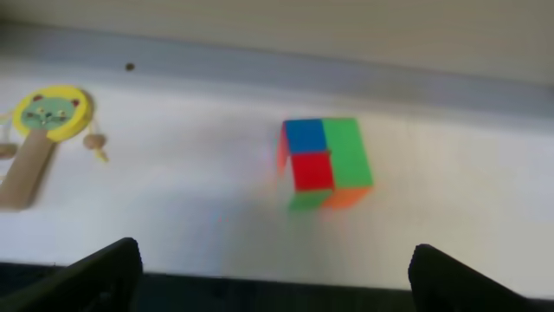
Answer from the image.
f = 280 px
> how much further does the gripper need to advance to be level with the yellow rattle drum located at (39, 130)
Close to 122mm.
> how much further does the gripper need to advance to be level with the multicoloured cube located at (325, 163)
Close to 87mm.
> Left or right: which way must the jaws travel to line up with the yellow rattle drum located at (39, 130)?
That's left.
> In the photo, does the multicoloured cube located at (325, 163) appear to the left of the hand? Reply YES or NO.
NO
